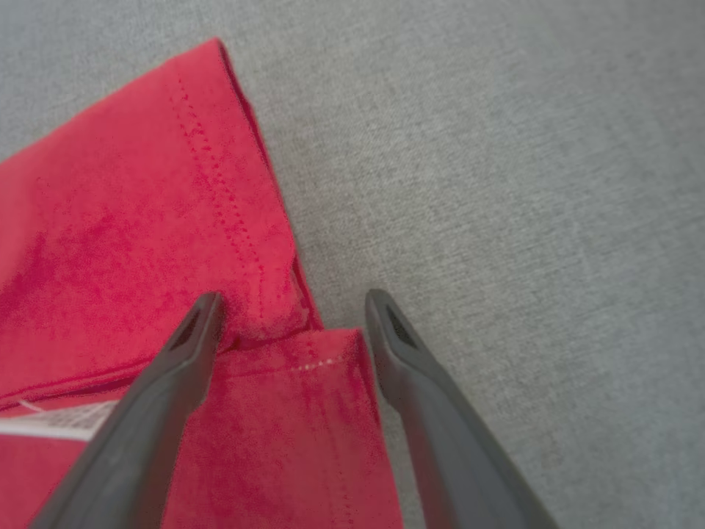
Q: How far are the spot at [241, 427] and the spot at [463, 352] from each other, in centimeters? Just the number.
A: 6.5
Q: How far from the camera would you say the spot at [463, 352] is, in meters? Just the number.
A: 0.102
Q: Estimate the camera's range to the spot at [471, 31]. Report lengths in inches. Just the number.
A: 5.2
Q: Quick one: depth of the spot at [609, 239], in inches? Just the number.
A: 4.3
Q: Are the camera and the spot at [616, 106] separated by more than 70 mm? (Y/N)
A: Y.
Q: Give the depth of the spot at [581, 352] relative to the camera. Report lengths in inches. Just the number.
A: 4.0
